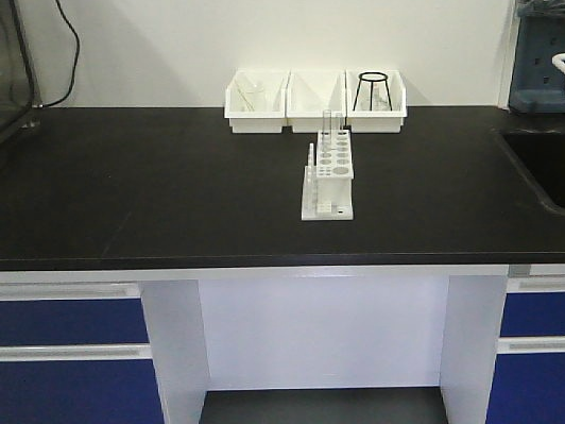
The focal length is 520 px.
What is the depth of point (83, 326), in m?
0.989
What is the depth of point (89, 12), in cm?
145.2
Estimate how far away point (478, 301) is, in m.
1.145
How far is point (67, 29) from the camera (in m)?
1.477
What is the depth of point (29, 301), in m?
0.960
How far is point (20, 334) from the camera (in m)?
0.987
